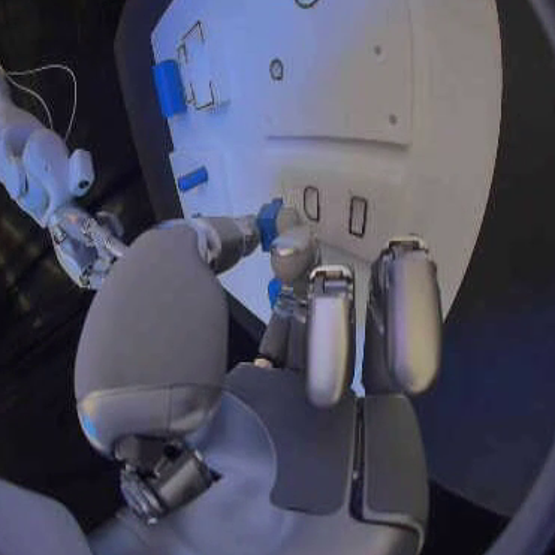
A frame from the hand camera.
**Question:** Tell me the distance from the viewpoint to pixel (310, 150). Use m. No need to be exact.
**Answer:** approx. 0.13 metres

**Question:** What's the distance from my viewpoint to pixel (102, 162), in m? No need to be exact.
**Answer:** approx. 0.41 metres

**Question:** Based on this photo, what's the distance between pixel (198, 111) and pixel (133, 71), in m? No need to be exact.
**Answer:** approx. 0.30 metres

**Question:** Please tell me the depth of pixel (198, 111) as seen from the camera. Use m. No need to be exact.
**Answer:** approx. 0.20 metres

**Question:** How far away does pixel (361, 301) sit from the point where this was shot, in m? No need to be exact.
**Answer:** approx. 0.17 metres

